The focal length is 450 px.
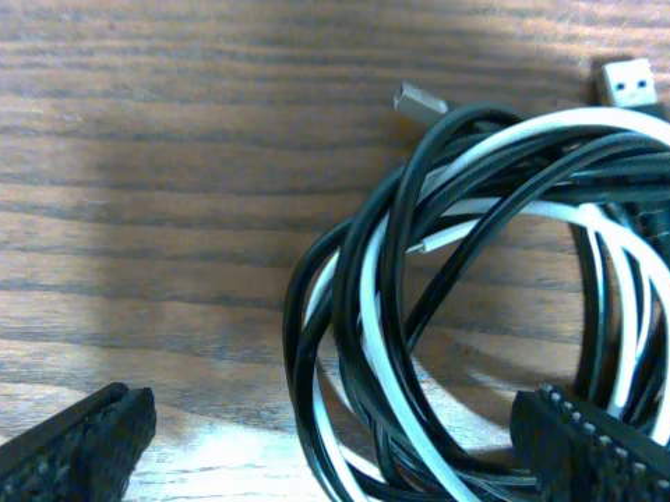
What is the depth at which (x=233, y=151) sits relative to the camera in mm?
117

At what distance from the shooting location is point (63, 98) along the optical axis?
4.50 inches

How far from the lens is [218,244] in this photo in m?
0.12

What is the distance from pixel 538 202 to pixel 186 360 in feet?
0.30

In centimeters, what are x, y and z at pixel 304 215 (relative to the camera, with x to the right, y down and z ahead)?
(-0.8, -0.9, 11.8)

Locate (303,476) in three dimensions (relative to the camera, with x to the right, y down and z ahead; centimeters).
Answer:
(-0.8, 6.0, 12.1)

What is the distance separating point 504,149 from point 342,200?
0.143 ft

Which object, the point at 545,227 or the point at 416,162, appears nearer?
the point at 416,162

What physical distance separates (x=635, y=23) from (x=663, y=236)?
58 millimetres

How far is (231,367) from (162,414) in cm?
2.2

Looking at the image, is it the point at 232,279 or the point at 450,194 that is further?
the point at 232,279

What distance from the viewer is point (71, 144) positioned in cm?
11.5

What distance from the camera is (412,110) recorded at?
11.7 centimetres

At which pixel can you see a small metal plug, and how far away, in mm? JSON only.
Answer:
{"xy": [627, 78], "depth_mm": 119}

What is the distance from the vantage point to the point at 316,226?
118 millimetres

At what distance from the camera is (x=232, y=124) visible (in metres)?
0.12

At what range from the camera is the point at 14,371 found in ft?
0.38
